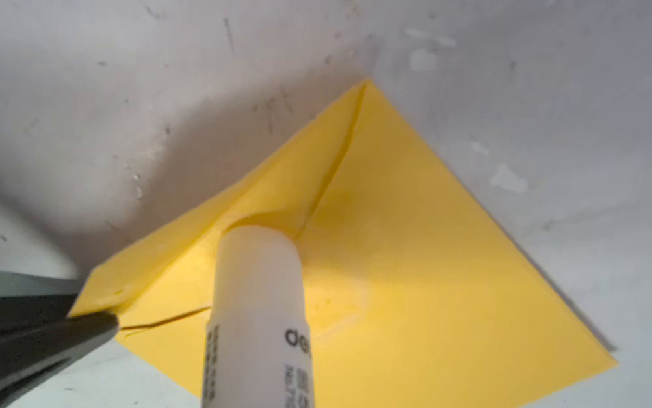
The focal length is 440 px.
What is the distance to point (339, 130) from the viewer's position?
0.338 ft

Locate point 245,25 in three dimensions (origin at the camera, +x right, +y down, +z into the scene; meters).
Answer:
(-0.017, -0.035, 0.090)

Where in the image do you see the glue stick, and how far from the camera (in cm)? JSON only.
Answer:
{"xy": [258, 293], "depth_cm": 9.9}

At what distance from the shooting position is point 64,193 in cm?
10.8

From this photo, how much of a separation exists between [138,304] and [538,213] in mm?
111

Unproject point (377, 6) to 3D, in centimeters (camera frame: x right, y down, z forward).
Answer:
(0.9, -3.7, 9.1)

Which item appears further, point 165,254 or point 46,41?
point 165,254

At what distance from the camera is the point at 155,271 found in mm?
118

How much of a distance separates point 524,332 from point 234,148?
0.097 m

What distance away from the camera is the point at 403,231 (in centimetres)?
11.8

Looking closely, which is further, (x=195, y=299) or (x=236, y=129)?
(x=195, y=299)

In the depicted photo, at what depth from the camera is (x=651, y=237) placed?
124mm

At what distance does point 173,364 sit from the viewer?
0.141 metres

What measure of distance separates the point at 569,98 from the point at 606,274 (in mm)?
51

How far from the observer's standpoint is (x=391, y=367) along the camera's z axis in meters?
0.145

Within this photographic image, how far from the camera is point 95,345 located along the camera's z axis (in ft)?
0.378

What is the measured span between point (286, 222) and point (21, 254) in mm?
80
